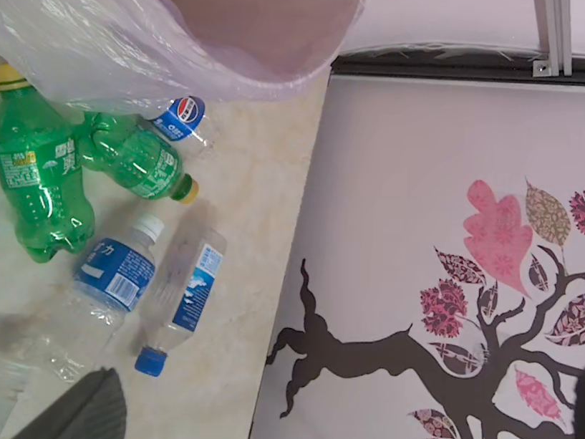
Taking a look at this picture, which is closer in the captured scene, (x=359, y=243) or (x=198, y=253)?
(x=198, y=253)

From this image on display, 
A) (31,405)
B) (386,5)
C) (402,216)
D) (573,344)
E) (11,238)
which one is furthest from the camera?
(402,216)

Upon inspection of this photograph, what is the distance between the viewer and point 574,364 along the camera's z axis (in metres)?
0.704

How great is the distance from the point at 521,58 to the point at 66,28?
0.794 m

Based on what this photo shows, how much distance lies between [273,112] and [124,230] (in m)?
0.311

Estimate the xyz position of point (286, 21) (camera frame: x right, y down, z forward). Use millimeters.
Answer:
(-4, -141, 349)

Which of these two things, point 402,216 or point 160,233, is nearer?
point 160,233

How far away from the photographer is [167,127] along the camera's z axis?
0.542 meters

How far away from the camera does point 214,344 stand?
753 mm

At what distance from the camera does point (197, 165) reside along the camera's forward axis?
0.656 meters

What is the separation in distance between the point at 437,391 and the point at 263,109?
1.635 feet

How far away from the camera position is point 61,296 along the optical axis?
0.522 meters

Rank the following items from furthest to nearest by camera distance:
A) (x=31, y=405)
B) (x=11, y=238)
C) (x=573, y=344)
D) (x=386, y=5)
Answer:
1. (x=386, y=5)
2. (x=573, y=344)
3. (x=31, y=405)
4. (x=11, y=238)

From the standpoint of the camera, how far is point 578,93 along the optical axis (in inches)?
29.15

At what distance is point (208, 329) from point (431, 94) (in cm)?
53.9

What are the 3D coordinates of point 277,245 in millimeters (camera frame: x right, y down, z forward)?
(-21, 34, 850)

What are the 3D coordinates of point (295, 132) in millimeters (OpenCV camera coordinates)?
(8, -148, 839)

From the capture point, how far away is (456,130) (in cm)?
83.5

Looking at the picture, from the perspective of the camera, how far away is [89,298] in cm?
50.2

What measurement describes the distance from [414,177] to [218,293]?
38.8cm

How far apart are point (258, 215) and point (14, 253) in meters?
0.368

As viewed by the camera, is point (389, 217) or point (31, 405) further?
point (389, 217)

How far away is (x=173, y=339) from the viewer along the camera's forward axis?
0.610 meters
